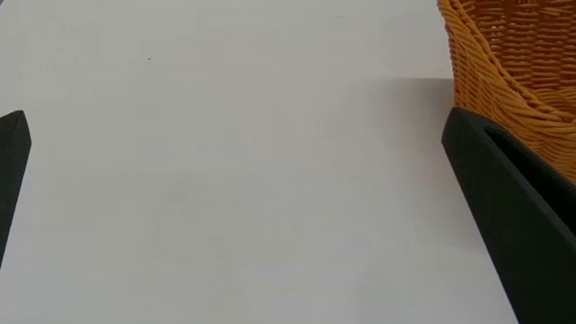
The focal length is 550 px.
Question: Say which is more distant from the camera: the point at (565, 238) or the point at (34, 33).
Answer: The point at (34, 33).

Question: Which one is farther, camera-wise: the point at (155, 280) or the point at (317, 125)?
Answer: The point at (317, 125).

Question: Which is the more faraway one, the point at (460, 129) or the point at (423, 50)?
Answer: The point at (423, 50).

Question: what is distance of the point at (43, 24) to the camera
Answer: Approx. 0.529 meters.

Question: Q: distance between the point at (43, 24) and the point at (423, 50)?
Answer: Approx. 0.384 meters.

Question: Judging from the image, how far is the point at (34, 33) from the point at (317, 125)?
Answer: Approx. 0.294 meters.

